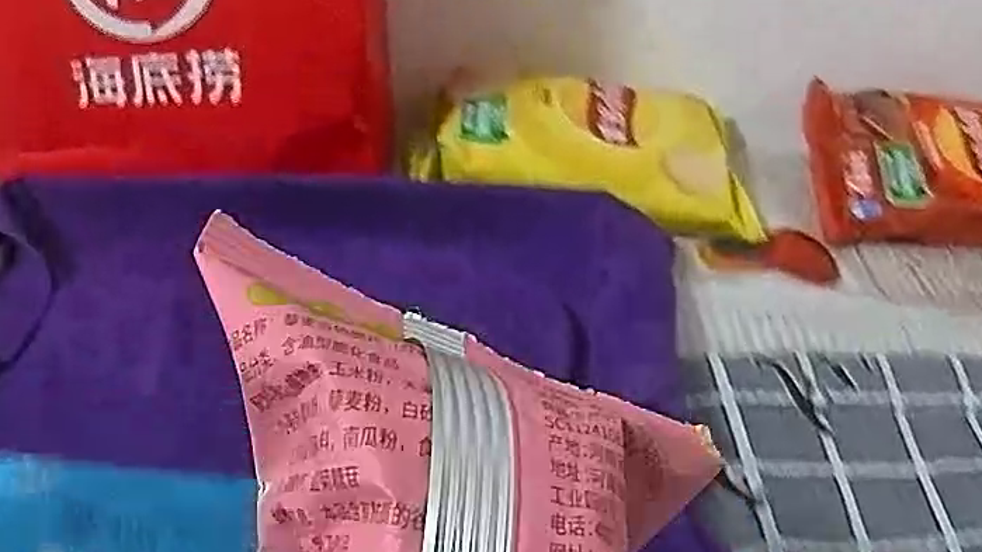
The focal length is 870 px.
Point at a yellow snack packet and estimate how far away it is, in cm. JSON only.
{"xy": [659, 148], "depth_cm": 45.2}
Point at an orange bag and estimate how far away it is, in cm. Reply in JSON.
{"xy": [901, 167], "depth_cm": 44.8}
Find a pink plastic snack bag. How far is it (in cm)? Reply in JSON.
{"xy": [457, 510], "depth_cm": 8.7}
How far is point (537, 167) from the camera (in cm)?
43.6
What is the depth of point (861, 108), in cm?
46.9
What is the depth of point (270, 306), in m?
0.100
